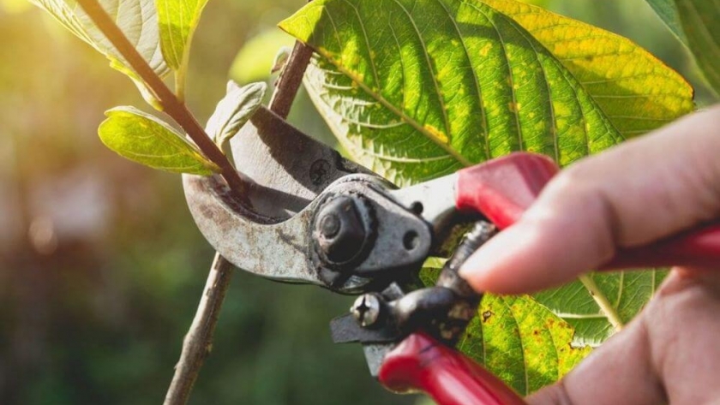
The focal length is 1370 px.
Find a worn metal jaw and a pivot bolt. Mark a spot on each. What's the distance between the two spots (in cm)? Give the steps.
Worn metal jaw: at (309, 215), depth ~ 33.5 cm
Pivot bolt: at (340, 230), depth ~ 32.0 cm
Offset across the image ~ 0.9 cm
Depth offset = 33.5 - 32.0 = 1.5 cm
Distance = sqrt(offset across the image**2 + depth offset**2) = sqrt(0.9**2 + 1.5**2) = 1.7 cm
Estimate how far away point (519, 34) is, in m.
0.34
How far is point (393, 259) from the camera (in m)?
0.32
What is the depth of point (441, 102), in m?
0.36
